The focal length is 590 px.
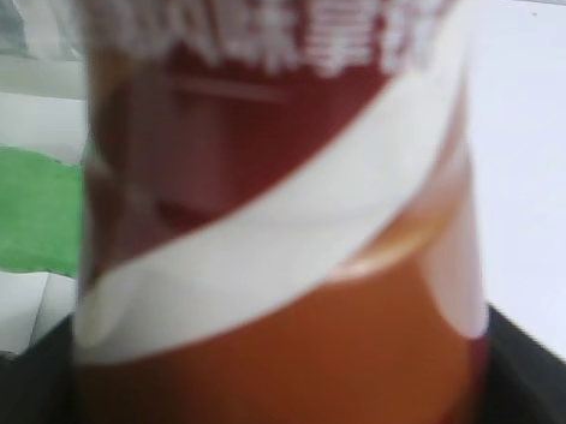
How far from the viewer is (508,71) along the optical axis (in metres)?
0.456

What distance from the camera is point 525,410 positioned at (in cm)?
7.5

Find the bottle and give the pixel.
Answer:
(276, 293)

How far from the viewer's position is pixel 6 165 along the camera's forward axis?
274 millimetres

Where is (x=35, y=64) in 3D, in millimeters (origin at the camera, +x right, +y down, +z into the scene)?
(-107, -64, 256)

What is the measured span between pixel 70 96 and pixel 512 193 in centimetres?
33.5

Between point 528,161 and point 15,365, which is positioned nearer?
point 15,365

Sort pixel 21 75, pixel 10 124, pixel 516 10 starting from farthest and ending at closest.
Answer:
pixel 516 10 > pixel 10 124 > pixel 21 75

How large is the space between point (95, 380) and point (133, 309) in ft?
0.053

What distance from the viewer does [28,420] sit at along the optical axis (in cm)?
7.2

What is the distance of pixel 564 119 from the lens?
1.499 ft

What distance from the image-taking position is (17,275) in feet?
1.131

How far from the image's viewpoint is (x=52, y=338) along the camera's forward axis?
9.3 centimetres

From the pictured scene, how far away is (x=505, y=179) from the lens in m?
0.461

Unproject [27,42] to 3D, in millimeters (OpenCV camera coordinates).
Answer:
(-70, -47, 163)

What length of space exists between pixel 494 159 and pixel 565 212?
69 mm

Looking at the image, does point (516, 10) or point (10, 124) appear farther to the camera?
point (516, 10)

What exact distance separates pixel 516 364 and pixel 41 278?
0.336m
